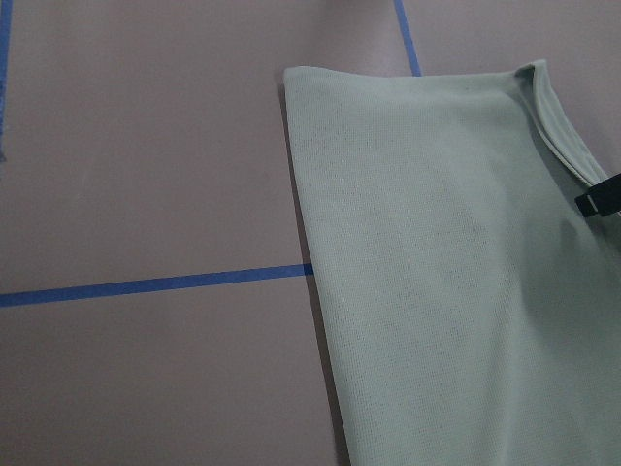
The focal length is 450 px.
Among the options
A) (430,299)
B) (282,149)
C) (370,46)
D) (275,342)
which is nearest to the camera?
(275,342)

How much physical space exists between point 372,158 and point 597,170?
24.3 centimetres

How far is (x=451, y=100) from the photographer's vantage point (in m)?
0.471

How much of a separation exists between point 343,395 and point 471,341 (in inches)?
4.75

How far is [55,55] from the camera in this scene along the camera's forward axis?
41.4 centimetres

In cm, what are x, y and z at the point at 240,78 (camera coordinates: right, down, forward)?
(-6.9, -15.3, 43.8)

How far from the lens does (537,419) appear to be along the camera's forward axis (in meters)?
0.371

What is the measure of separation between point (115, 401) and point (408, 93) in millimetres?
386

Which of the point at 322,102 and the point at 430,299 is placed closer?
the point at 430,299

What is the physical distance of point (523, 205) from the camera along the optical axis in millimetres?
440

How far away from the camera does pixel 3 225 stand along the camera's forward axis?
35.7cm

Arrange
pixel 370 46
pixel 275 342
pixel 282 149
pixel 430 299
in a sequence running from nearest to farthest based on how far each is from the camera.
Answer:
pixel 275 342 → pixel 430 299 → pixel 282 149 → pixel 370 46

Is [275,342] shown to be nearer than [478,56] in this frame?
Yes

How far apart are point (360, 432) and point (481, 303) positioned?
0.506 feet

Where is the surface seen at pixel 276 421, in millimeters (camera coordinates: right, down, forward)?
(-26, 141, 341)

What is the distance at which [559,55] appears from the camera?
0.518 meters

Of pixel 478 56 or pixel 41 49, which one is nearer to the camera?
pixel 41 49

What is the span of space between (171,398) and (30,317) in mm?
122

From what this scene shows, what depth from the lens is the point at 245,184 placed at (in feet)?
1.319

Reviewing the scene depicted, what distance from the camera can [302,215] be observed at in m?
0.401

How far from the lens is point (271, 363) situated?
13.98 inches

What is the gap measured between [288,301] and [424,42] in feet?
1.060

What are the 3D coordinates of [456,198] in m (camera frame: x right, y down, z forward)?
(0.139, -0.035, 0.431)
